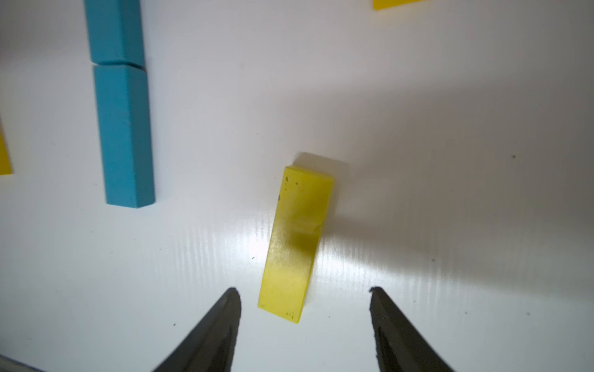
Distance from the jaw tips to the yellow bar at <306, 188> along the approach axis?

1.6 inches

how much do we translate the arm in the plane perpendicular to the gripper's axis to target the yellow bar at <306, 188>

right by 0.1 inches, then up by 1.3 inches

